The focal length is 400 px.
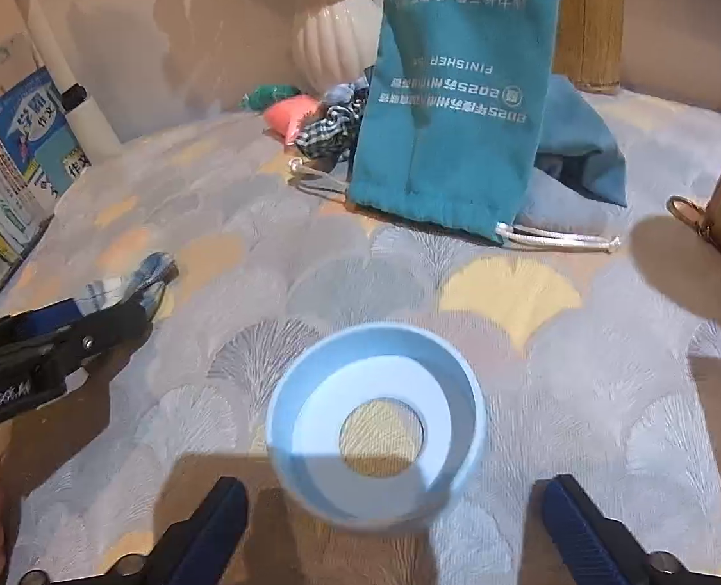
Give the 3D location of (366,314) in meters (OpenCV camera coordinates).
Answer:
(0.003, 0.009, 0.161)

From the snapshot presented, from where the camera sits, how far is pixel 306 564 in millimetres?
99

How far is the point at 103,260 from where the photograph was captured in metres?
0.262

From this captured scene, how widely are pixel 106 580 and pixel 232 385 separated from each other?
10.2 centimetres

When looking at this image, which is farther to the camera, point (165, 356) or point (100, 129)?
point (100, 129)

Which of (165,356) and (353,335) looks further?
(165,356)

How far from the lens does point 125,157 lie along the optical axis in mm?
389

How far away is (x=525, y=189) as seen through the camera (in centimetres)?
16.0

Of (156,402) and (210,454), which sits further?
(156,402)

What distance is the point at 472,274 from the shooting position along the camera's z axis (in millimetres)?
163

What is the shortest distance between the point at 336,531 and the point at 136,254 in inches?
9.22

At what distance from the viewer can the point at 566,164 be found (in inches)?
6.98

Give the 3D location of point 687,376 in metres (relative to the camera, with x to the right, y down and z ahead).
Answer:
(0.122, 0.025, 0.108)

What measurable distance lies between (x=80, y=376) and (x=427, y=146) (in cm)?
22.1

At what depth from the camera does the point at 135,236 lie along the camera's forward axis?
0.880 feet

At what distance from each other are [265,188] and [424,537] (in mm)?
227

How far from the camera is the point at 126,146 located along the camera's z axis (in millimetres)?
430

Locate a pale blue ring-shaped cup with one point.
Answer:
(376, 425)

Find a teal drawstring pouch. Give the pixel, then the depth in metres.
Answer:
[453, 111], 0.164 metres
